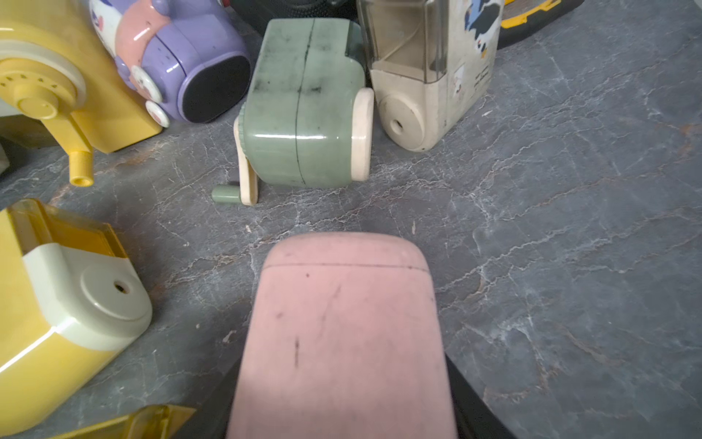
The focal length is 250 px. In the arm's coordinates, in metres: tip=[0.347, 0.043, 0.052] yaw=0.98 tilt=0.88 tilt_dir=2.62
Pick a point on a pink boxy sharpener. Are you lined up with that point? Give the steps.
Pink boxy sharpener: at (341, 323)
Spot straight below the gripper: (347, 355)
Gap right in the picture ~ 0.002 m
Gap up in the picture ~ 0.010 m
Picture right, in the arm's axes = (cos(yaw), sin(yaw)) = (cos(0.98), sin(0.98)) = (0.557, 0.830)
Picture up, in the arm's axes = (-sin(yaw), cos(yaw)) = (-0.830, 0.557)
Move = gap right * picture right + gap up * picture up = 0.002 * (0.557, 0.830) + 0.010 * (-0.830, 0.557) = (-0.007, 0.007) m
Goal = tip + move = (0.347, 0.043) + (-0.007, 0.007) = (0.340, 0.050) m
Length of the move = sqrt((-0.007)**2 + 0.007**2) = 0.010 m
Lined up (within 0.02 m)? 0.010 < 0.02, so yes
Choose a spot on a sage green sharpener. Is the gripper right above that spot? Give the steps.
Sage green sharpener: at (304, 113)
Spot straight below the gripper: (347, 355)
Gap right in the picture ~ -0.021 m
Gap up in the picture ~ 0.099 m
Picture right, in the arm's axes = (cos(yaw), sin(yaw)) = (cos(0.98), sin(0.98)) = (0.557, 0.830)
Picture up, in the arm's axes = (-sin(yaw), cos(yaw)) = (-0.830, 0.557)
Move = gap right * picture right + gap up * picture up = -0.021 * (0.557, 0.830) + 0.099 * (-0.830, 0.557) = (-0.094, 0.038) m
Goal = tip + move = (0.347, 0.043) + (-0.094, 0.038) = (0.253, 0.081) m
Length of the move = sqrt((-0.094)**2 + 0.038**2) = 0.101 m
Lined up (within 0.02 m)? 0.101 >= 0.02, so no
